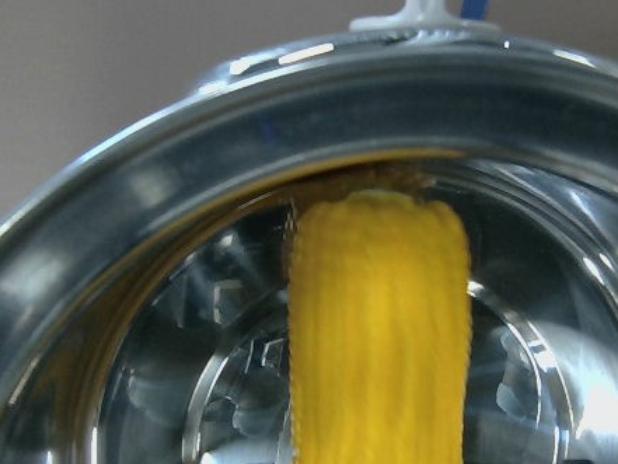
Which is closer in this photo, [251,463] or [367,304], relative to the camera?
[367,304]

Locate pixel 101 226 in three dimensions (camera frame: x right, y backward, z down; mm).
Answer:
(-38, -125, -1)

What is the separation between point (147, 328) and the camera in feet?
0.64

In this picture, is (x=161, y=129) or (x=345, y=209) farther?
(x=345, y=209)

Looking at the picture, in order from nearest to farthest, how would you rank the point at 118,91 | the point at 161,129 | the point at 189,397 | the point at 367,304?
1. the point at 161,129
2. the point at 367,304
3. the point at 189,397
4. the point at 118,91

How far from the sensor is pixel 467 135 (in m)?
0.13

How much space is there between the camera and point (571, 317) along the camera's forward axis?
0.20 meters

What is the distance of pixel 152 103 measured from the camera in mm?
248

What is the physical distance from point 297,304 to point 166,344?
5.1cm

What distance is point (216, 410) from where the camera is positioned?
0.712ft

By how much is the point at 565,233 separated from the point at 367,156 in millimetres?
88

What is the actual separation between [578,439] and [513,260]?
71 mm

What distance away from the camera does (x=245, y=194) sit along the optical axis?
13.3cm

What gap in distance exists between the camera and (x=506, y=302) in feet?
0.70

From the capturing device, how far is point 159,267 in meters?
0.18

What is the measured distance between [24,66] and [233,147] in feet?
0.51

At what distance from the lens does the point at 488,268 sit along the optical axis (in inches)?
8.14

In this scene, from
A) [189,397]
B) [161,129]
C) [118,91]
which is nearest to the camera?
[161,129]

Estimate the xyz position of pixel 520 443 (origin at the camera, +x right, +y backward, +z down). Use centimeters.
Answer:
(7.5, -22.2, 7.5)

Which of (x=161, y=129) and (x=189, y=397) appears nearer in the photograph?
(x=161, y=129)

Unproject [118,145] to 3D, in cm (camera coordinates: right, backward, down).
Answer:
(-3.3, -11.8, -1.5)

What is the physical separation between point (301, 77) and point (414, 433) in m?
0.10

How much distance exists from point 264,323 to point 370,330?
0.06 meters
